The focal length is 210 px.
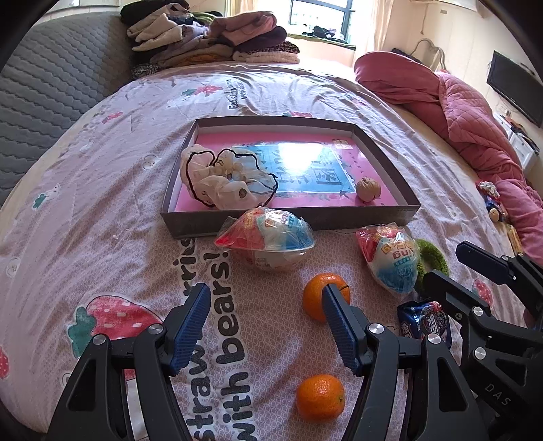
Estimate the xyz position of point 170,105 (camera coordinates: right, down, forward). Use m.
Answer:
(-0.239, -0.313, 0.404)

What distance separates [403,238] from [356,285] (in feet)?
0.202

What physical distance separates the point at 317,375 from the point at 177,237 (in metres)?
0.180

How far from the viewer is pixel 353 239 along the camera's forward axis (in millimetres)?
215

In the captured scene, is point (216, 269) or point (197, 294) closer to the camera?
point (197, 294)

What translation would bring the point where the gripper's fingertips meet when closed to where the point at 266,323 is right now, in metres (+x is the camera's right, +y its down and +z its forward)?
(-0.001, 0.038, 0.026)

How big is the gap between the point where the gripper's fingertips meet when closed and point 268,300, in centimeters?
4.4

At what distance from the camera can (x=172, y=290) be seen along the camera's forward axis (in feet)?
0.546

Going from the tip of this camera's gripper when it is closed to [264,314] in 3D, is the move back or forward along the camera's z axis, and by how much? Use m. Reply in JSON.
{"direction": "forward", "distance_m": 0.030}

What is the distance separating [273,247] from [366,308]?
4.06 inches

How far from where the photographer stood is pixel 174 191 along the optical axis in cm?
22.0

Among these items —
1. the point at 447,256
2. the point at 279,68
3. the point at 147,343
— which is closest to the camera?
the point at 147,343

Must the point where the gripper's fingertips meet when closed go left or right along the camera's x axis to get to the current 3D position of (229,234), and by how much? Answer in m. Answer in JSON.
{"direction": "left", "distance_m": 0.030}

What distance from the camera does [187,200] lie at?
227 millimetres

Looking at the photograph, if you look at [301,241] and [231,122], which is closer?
[301,241]

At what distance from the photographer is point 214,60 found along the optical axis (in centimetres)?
84.1

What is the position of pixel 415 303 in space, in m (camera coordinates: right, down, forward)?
(0.136, 0.065, 0.150)

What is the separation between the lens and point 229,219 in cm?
17.1

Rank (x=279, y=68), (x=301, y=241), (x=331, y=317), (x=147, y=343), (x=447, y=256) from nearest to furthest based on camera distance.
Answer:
(x=147, y=343)
(x=331, y=317)
(x=301, y=241)
(x=447, y=256)
(x=279, y=68)

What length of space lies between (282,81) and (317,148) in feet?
1.356

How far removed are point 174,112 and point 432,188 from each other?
54.8 cm

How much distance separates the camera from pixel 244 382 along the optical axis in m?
0.129

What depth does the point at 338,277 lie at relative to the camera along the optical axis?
0.157 metres

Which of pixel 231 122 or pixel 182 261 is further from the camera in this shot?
pixel 231 122

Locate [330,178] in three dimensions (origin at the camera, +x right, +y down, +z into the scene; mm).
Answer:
(86, -74, 273)

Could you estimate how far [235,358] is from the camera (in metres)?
0.139
